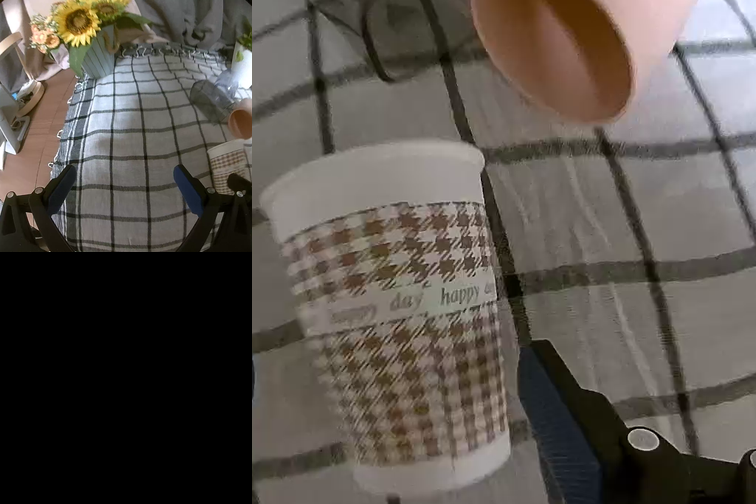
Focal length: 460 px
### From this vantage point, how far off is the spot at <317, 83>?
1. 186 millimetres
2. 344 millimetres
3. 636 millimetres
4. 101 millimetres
1. 186 millimetres

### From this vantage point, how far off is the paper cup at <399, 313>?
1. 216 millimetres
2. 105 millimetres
2. 105 millimetres

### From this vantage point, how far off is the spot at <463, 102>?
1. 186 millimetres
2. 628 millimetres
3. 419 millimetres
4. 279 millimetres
1. 186 millimetres

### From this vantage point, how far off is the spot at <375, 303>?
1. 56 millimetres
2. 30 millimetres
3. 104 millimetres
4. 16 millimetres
3. 104 millimetres

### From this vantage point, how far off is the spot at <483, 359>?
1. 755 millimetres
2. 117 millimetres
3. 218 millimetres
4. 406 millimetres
2. 117 millimetres

